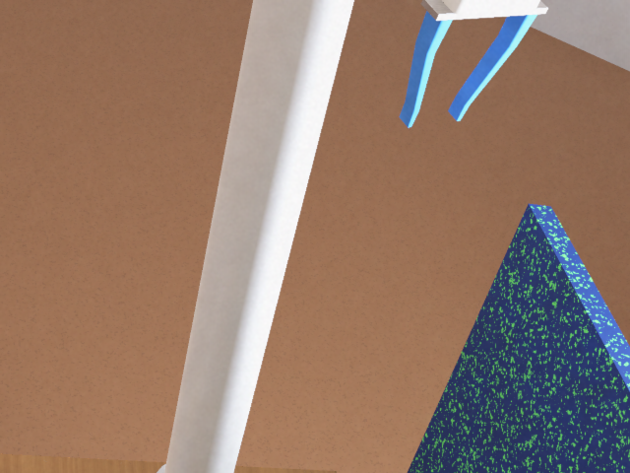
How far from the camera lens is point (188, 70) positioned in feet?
9.580

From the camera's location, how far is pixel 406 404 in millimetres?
2158

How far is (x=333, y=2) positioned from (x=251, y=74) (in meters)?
0.058

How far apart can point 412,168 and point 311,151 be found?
7.328 ft

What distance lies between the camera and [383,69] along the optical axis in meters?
3.211

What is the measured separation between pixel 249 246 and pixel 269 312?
0.063 meters

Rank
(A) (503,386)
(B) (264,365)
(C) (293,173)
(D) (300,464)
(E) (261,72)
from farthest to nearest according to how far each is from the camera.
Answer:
(B) (264,365), (D) (300,464), (A) (503,386), (C) (293,173), (E) (261,72)

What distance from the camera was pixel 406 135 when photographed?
295.4 cm

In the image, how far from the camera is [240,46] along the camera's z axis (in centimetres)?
309.3

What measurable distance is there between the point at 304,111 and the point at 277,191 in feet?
0.170

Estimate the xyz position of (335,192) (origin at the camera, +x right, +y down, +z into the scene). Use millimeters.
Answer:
(44, -95, 2658)

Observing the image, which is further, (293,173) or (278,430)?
(278,430)

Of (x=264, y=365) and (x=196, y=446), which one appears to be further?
(x=264, y=365)

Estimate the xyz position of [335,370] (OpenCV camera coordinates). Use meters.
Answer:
(0.036, 0.238, 2.181)

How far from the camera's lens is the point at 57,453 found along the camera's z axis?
1.849 m

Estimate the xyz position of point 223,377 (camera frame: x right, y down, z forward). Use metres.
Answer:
(-0.054, 0.083, 0.722)

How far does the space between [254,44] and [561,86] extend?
9.752ft

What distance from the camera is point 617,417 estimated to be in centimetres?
80.8

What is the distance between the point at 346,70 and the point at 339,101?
178mm

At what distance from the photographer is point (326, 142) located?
2.823 m

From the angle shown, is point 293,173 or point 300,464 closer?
point 293,173

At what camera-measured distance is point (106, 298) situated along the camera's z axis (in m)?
2.170

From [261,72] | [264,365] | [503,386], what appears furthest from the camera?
[264,365]
